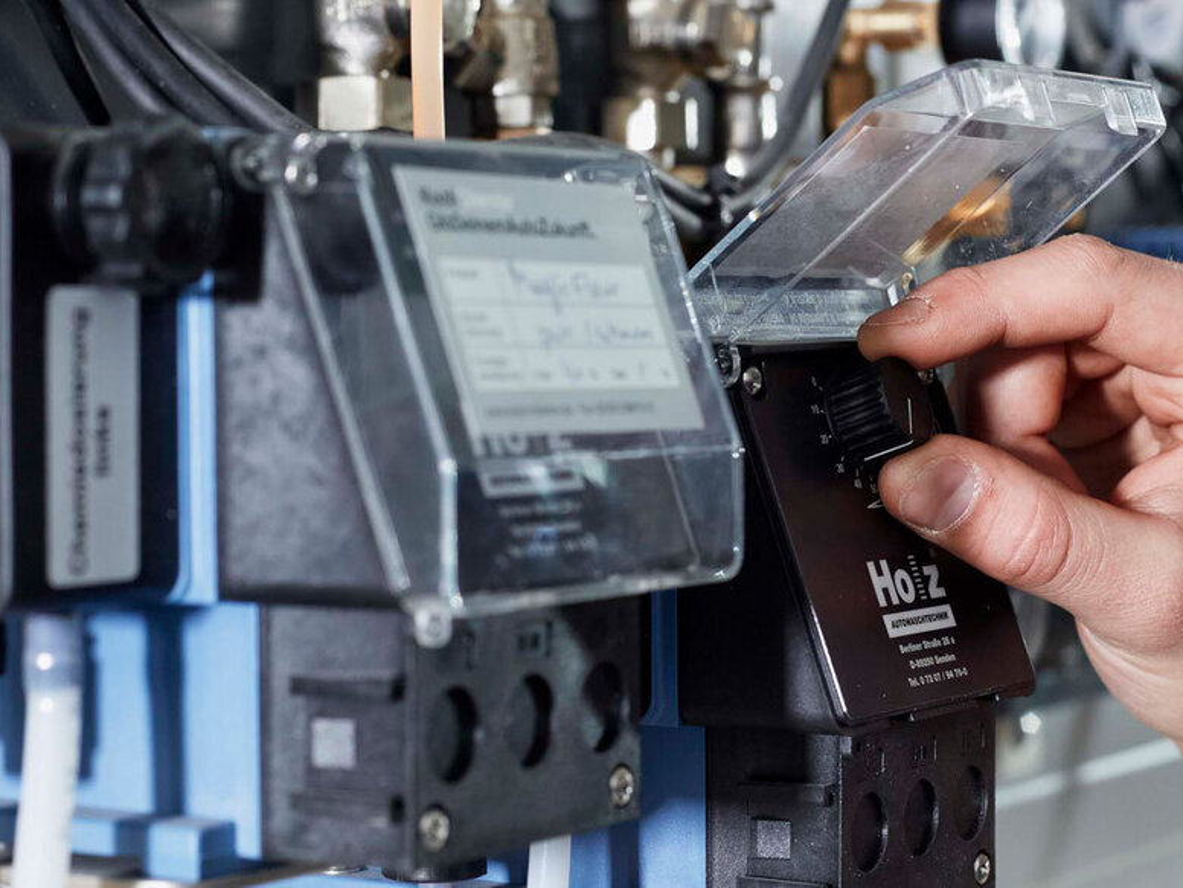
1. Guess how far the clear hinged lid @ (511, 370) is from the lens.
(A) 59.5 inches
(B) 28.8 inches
B
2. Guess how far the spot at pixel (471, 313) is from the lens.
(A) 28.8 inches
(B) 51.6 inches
A
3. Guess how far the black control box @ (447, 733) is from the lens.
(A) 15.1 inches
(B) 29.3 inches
B
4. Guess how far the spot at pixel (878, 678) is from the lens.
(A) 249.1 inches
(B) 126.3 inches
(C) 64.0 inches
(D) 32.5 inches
D
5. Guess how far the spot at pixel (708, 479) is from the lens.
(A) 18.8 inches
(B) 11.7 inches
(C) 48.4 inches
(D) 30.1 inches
D
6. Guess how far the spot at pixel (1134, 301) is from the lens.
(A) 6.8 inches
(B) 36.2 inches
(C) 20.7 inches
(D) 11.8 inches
B
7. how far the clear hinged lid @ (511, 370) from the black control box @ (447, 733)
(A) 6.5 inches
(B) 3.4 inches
B
